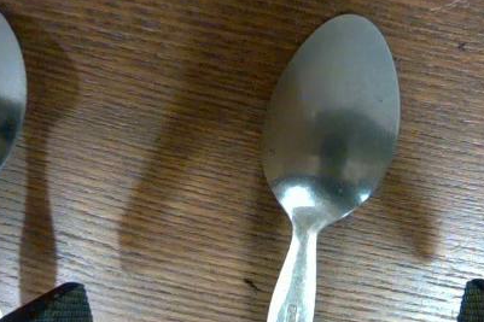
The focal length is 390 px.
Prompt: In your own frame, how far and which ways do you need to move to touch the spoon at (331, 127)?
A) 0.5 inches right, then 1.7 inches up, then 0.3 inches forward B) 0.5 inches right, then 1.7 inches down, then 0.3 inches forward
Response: A)

